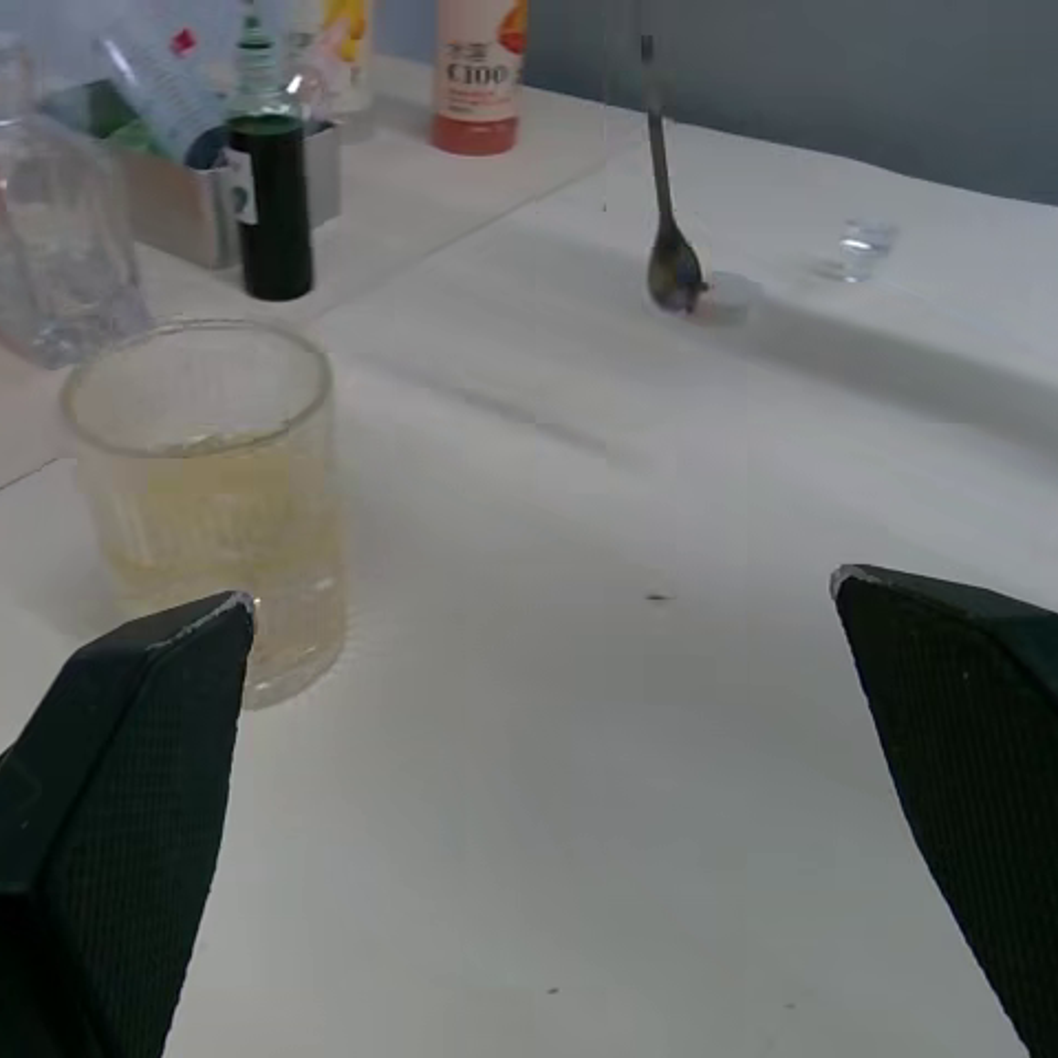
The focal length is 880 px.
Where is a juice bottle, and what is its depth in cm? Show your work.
Position in the image: (481, 38)
Opposite edges: (438, 74), (521, 79)
Span in the image = sqrt((521 - 438)**2 + (79 - 74)**2) = 83 px
True span ~ 5.9 cm
Depth = focal length * true span / span in the image = 880 * 5.9 / 83 = 62.6 cm
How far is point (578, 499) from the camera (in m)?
0.340
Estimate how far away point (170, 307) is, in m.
0.451
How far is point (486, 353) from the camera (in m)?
0.422
